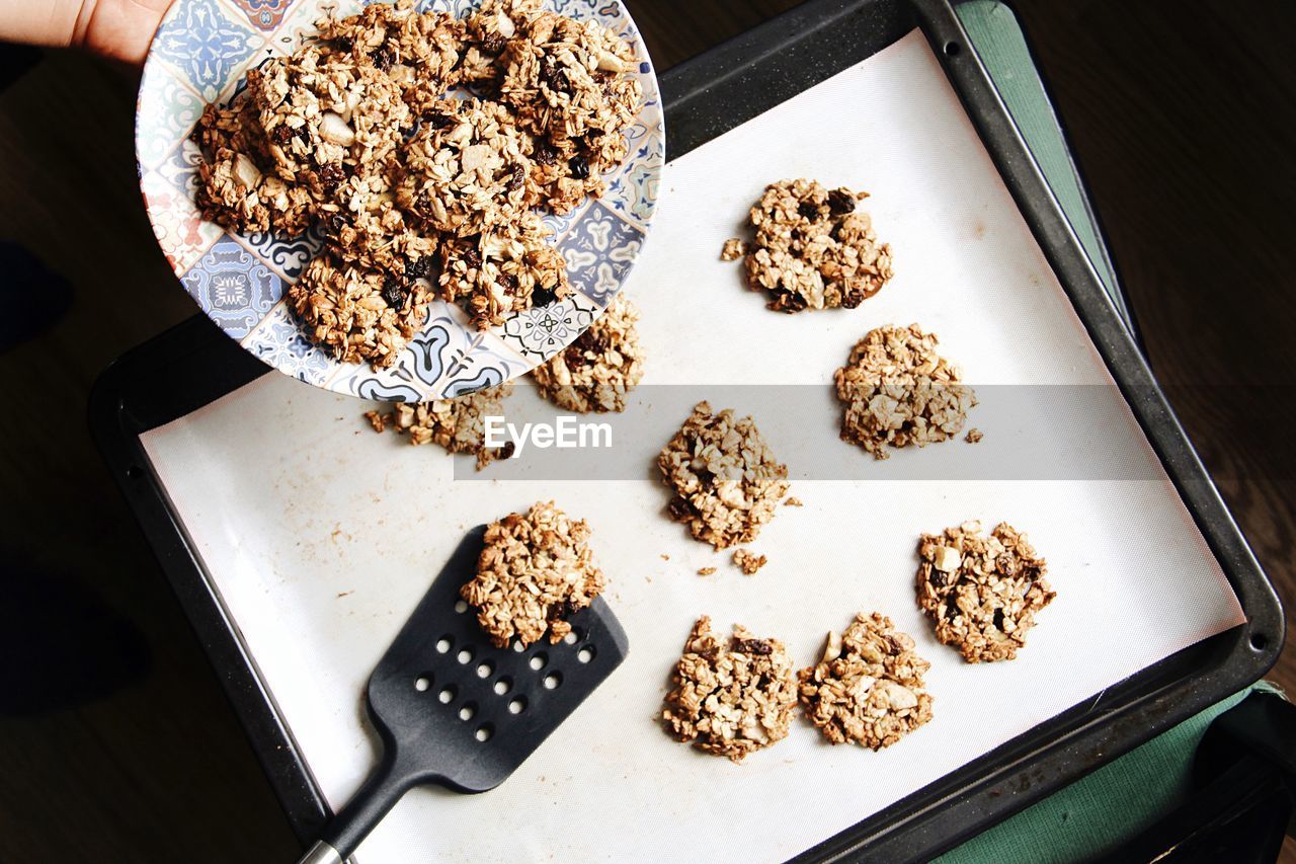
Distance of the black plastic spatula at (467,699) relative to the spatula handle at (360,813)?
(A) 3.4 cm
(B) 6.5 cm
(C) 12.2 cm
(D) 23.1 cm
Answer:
B
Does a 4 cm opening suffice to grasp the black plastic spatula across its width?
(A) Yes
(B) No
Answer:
B
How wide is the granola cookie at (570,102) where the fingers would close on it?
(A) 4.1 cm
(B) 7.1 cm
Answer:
B
